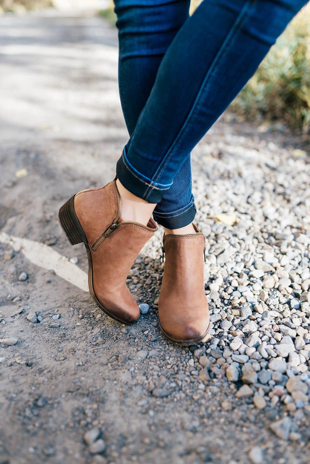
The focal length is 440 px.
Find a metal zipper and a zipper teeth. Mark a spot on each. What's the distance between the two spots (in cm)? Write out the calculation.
Metal zipper: at (115, 223), depth ≈ 74.0 cm
Zipper teeth: at (113, 221), depth ≈ 74.2 cm
Difference across the image ≈ 0.5 cm
Depth difference = 74.2 − 74.0 = 0.2 cm
Total distance = √(difference across the image² + depth difference²) = √(0.5² + 0.2²) = 0.5 cm
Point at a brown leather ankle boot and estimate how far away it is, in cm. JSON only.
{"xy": [107, 246], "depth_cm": 76.2}
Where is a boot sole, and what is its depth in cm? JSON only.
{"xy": [81, 237], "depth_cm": 79.4}
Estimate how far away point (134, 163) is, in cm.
66.9
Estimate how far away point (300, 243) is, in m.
1.01
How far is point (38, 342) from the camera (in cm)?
78.7
